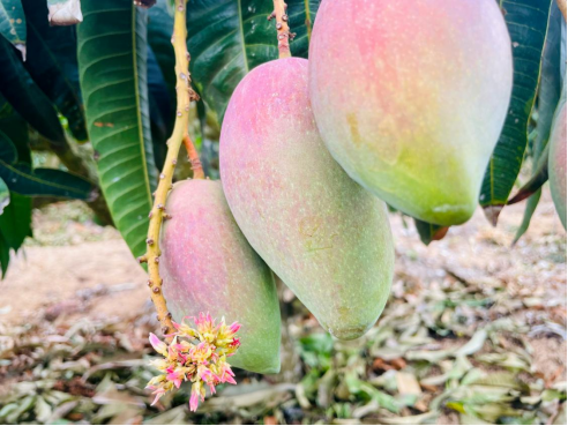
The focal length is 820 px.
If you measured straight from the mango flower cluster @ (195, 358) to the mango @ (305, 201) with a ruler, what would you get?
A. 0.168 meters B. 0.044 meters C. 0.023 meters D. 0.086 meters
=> D
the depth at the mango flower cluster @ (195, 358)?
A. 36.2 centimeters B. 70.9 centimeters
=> A
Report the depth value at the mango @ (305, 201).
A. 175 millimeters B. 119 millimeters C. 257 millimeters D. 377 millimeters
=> D
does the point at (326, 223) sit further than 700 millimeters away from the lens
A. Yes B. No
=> B
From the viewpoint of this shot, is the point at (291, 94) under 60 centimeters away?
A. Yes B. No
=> A
